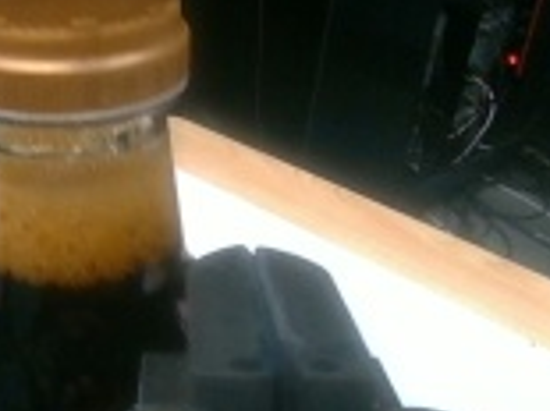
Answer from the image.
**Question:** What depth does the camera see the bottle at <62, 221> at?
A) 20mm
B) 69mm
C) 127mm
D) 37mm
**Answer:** C

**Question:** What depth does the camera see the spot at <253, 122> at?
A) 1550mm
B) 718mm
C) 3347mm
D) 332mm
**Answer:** A

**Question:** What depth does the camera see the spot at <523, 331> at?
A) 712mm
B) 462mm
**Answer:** B

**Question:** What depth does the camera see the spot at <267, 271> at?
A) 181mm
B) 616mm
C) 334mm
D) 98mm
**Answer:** D

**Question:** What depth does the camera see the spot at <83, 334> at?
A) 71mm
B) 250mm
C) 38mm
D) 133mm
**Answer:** D

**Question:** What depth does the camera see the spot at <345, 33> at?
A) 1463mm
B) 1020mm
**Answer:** A

